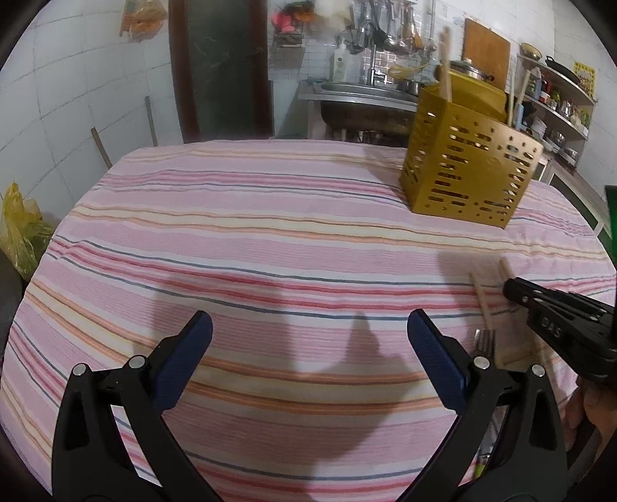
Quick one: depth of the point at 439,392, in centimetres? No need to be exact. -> 7
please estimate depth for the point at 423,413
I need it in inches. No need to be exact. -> 4
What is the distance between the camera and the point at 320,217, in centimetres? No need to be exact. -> 23
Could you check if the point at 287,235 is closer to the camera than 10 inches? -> Yes.
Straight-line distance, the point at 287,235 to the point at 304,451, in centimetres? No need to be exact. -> 17
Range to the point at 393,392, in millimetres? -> 119
